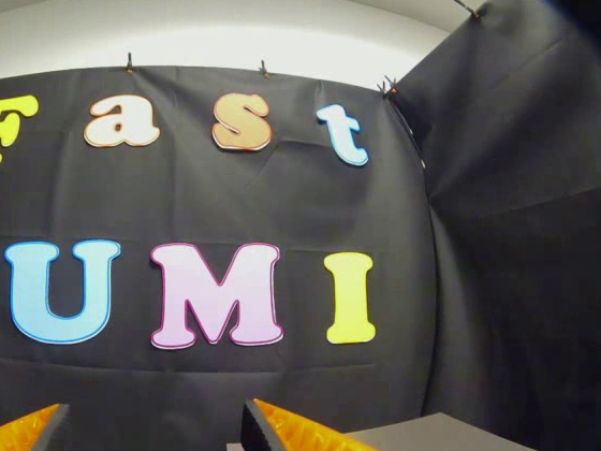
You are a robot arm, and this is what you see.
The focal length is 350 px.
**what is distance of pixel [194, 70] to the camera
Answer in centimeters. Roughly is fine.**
115cm

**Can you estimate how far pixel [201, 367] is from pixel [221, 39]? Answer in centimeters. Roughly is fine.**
141cm

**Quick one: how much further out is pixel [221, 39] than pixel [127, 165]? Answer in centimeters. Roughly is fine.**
39cm

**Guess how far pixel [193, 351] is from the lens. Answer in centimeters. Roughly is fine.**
77cm

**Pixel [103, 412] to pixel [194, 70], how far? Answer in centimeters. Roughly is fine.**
129cm

